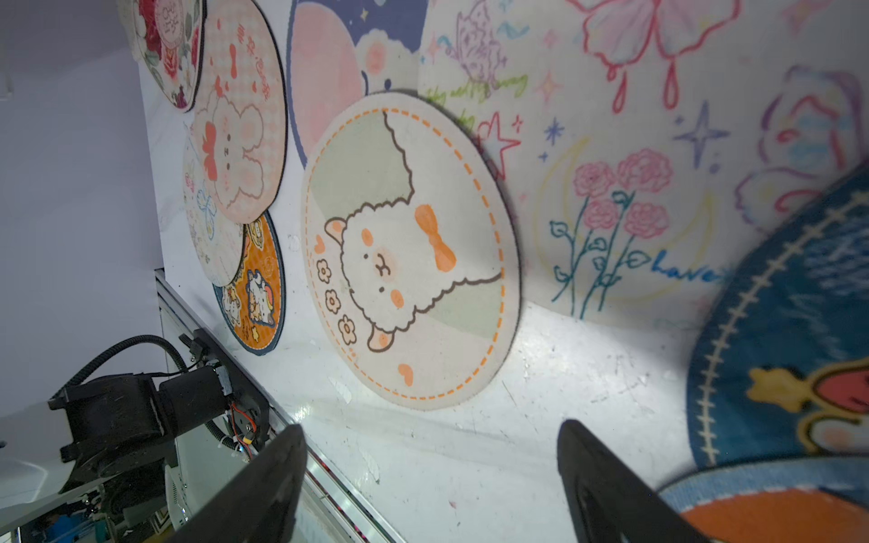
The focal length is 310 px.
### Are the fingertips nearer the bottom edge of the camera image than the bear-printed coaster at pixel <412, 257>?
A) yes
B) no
A) yes

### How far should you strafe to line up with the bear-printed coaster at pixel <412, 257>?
Left 0.5 in.

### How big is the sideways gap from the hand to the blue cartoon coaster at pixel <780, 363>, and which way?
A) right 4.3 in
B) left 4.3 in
A) right 4.3 in

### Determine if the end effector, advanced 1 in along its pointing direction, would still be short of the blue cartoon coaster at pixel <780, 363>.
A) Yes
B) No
B) No

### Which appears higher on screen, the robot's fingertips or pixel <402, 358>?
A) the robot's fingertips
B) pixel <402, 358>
B) pixel <402, 358>

